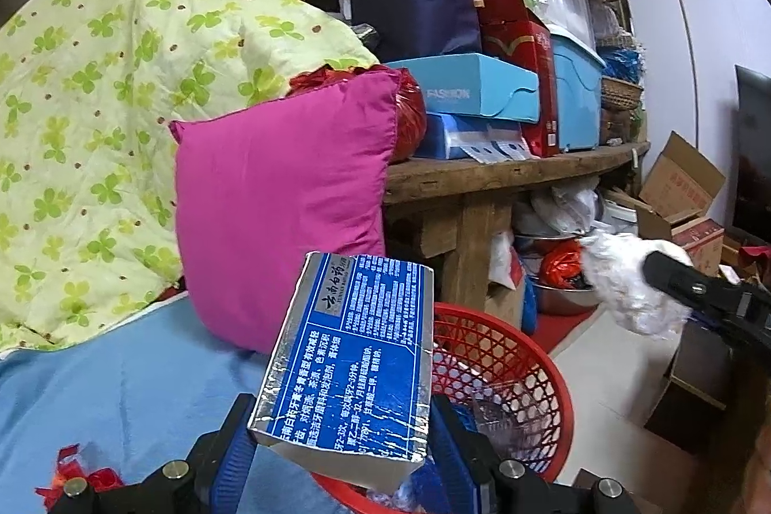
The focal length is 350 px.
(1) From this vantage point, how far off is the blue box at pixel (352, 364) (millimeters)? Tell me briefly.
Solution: About 119 mm from the camera.
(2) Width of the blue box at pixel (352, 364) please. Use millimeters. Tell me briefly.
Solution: About 56 mm.
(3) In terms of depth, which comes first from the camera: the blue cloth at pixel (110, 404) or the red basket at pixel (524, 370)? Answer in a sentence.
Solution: The red basket is nearer.
